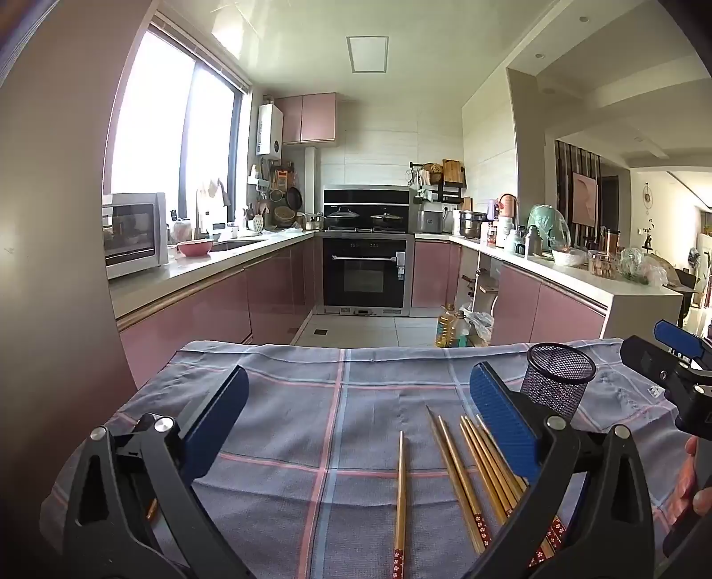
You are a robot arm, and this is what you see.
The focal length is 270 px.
1. please estimate depth for point (400, 265)
2.46 m
2. Tell me the distance between point (483, 448) and point (349, 356).
0.26 m
3. Depth check: which is nearer the camera, point (517, 103) or point (266, 179)?
point (517, 103)
4. How distant is point (441, 255) from point (400, 265)?
0.39 m
5. How much more distant from the viewpoint is point (349, 356) than point (483, 448)?
0.20 m
6. From the camera, how far is point (343, 246)?
2.45 m
7. What is the depth value of point (441, 255)?
2.41 m
